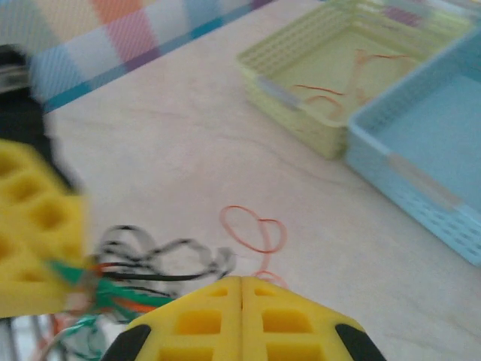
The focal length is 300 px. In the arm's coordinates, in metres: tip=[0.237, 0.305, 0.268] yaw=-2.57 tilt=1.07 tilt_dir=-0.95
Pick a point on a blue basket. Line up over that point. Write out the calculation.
Blue basket: pixel (415, 139)
Going straight down, the gripper lands at: (264, 358)
Gap right in the picture ≈ 0.228 m
Gap up in the picture ≈ 0.264 m
Picture right, in the arm's axes = (cos(yaw), sin(yaw)) = (cos(-2.57), sin(-2.57)) = (-0.841, -0.541)
Picture up, in the arm's axes = (-sin(yaw), cos(yaw)) = (0.541, -0.841)
Move = gap right · picture right + gap up · picture up = 0.228 · (-0.841, -0.541) + 0.264 · (0.541, -0.841) = (-0.049, -0.345) m
Goal = tip + move = (0.237, 0.305) + (-0.049, -0.345) = (0.188, -0.040) m
Length of the move = √((-0.049)² + (-0.345)²) = 0.348 m
Lined up to begin with (within 0.02 m)? 0.348 ≥ 0.02, so no
